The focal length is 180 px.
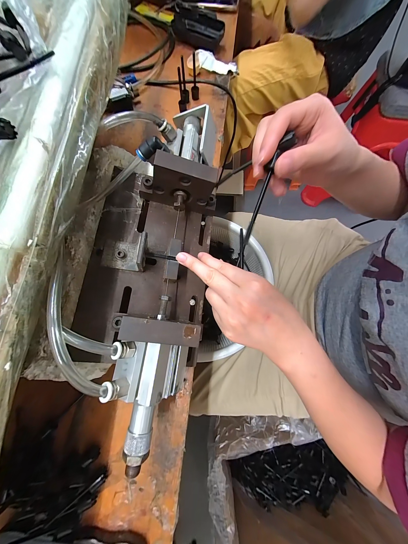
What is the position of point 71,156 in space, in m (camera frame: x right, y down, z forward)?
(-0.117, -0.102, 0.162)

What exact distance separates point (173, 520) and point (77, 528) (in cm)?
10.5

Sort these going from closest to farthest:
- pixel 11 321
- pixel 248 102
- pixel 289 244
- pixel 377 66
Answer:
pixel 11 321
pixel 289 244
pixel 248 102
pixel 377 66

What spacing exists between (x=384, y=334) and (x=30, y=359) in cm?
37.3

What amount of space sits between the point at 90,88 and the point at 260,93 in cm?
56.6

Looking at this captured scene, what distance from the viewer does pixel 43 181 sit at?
0.144 metres

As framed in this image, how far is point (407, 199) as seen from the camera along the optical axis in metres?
0.267

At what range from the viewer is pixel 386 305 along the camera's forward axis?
0.677 feet

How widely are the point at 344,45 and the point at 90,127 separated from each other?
0.782m

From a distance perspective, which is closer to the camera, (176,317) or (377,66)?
(176,317)

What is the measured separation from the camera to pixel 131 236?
0.240 meters

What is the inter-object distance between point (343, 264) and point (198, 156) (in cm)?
30.5

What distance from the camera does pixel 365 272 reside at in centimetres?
23.5

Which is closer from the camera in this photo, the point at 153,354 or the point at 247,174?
the point at 153,354

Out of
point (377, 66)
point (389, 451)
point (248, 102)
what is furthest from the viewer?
point (377, 66)

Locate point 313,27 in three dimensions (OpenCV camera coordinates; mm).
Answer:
(299, -665, 500)

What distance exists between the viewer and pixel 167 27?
405mm

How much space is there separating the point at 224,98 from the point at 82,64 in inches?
11.07

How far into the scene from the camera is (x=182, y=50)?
397 mm

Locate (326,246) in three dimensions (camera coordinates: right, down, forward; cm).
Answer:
(26.1, -5.4, 39.4)

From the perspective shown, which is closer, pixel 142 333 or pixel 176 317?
pixel 142 333

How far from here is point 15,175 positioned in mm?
136

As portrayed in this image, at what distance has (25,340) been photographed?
13.5 centimetres
